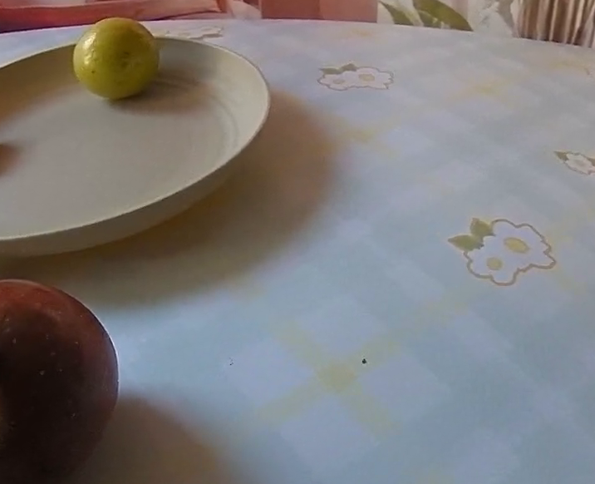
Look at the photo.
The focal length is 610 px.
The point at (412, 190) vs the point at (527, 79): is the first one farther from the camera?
no
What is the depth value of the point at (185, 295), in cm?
23.1
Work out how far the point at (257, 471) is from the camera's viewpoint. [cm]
17.6
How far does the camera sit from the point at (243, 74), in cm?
32.1
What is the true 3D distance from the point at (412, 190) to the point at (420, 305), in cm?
7.3
